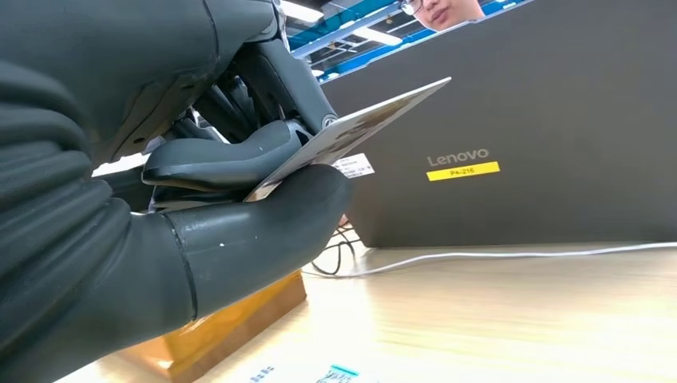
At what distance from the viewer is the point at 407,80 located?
1.051ft

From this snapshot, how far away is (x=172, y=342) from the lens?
0.254 metres
